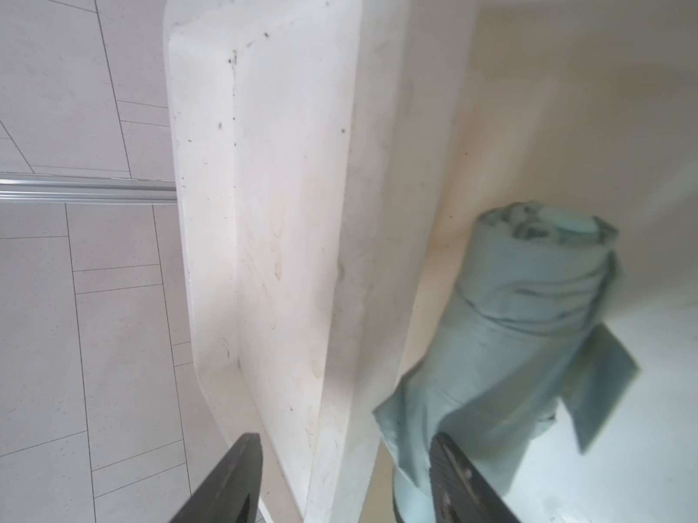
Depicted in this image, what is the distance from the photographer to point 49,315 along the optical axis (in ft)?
1.504

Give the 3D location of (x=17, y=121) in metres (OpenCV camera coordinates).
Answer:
(-0.432, -0.170, 0.381)

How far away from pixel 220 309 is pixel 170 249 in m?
0.393

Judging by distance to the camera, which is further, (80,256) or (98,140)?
(80,256)

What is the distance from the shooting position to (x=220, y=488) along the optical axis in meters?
0.066

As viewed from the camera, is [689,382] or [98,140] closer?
[689,382]

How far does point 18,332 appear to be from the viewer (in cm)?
43.6

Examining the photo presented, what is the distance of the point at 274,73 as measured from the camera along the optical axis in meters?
0.139

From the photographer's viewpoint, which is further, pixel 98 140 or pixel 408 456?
pixel 98 140

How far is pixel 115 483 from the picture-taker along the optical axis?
1.479ft

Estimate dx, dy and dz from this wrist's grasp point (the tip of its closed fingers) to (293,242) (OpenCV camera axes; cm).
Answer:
(-2.6, -6.3, 5.0)

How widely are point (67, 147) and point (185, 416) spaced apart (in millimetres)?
444

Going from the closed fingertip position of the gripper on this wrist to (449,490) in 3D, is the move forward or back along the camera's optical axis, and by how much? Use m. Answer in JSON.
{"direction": "back", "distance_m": 0.019}

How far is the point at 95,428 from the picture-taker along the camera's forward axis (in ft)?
1.489

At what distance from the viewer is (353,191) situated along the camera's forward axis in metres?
0.076

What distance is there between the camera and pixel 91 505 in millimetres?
432

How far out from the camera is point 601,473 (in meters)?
0.117

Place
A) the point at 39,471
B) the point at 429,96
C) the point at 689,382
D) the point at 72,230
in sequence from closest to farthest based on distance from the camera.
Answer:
1. the point at 429,96
2. the point at 689,382
3. the point at 39,471
4. the point at 72,230

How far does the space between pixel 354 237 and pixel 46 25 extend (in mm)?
436

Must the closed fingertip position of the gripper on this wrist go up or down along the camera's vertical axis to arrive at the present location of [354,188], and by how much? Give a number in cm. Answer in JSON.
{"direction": "up", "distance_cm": 7.2}

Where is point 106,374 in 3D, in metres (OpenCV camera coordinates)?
(-0.407, 0.176, 0.475)

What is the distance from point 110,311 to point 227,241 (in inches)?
16.71

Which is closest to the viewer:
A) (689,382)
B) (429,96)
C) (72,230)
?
(429,96)

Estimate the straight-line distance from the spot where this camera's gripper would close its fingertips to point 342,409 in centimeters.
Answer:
0.9

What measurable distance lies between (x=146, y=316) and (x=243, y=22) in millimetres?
532

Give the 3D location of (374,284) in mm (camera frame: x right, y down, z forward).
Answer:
(7, 6, 80)

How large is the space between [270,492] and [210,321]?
0.134 meters
